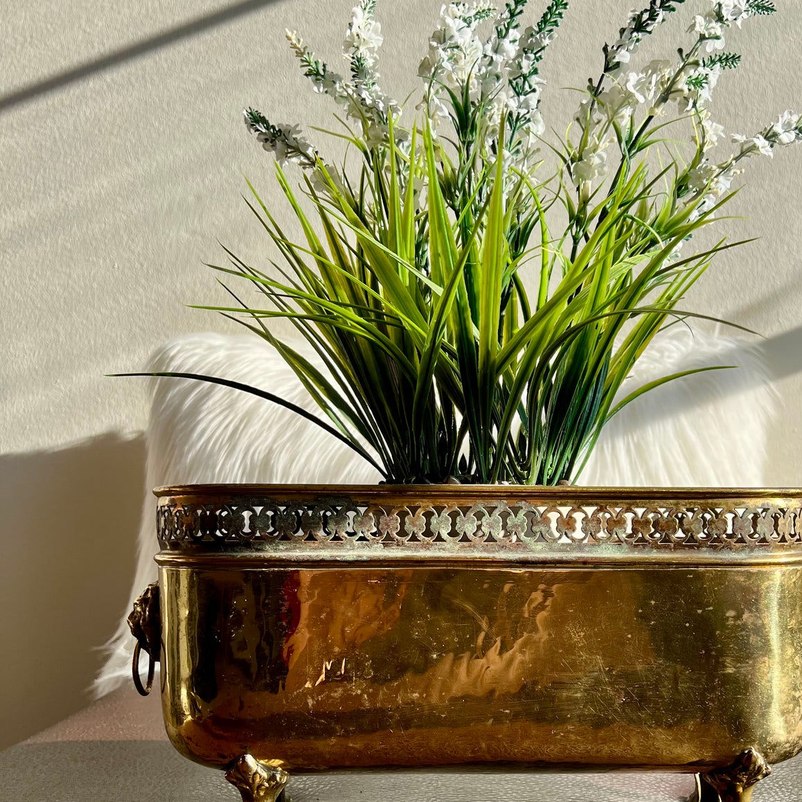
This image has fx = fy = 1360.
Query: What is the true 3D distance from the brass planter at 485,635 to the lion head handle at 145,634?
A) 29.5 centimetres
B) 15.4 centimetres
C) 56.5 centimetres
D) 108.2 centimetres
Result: B
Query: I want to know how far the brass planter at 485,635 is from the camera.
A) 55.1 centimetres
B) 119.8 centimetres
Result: A
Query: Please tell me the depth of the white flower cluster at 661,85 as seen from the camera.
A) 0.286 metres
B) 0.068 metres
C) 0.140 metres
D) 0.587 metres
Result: D
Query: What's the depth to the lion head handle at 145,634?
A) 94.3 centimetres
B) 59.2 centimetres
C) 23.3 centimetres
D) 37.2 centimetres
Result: B
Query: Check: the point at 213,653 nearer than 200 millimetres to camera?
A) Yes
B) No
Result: B
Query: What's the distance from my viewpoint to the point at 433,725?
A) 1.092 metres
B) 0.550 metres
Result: B
